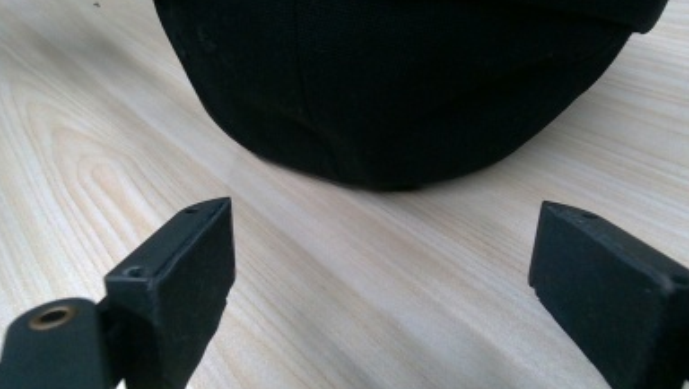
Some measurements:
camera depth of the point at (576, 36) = 11.1 cm
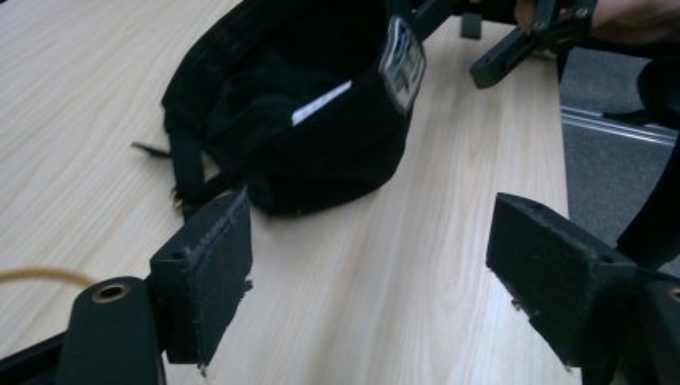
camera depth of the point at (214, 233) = 7.7 cm
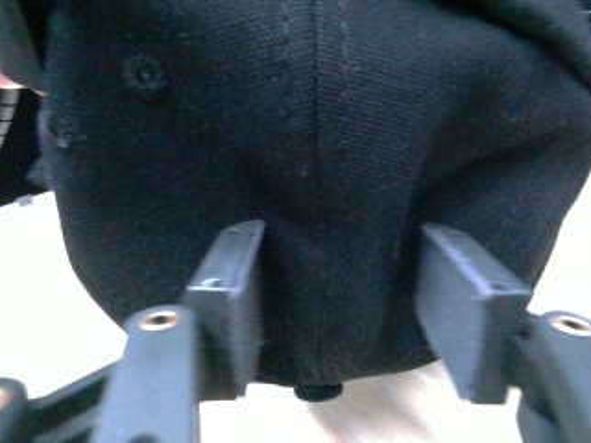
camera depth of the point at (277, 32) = 9.1 cm
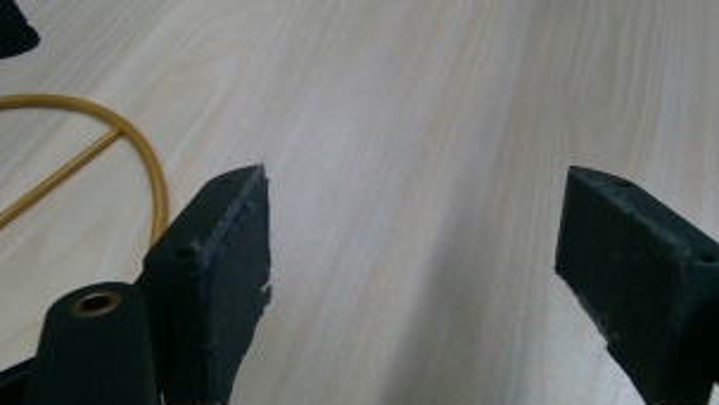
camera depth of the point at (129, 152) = 21.3 cm
